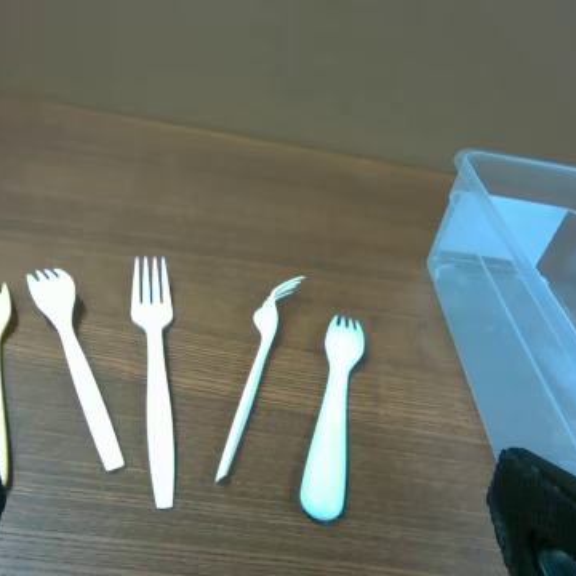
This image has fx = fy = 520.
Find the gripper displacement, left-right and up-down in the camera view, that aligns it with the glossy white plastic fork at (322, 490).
Right by 3.7 cm / down by 13.2 cm
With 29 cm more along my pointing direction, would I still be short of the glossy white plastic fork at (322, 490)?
Nope
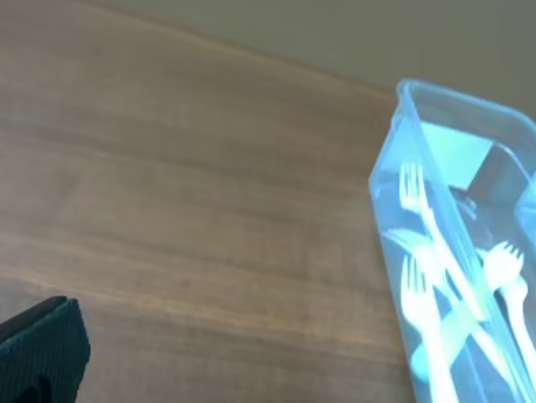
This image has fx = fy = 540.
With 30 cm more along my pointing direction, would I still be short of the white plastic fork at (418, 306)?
Nope
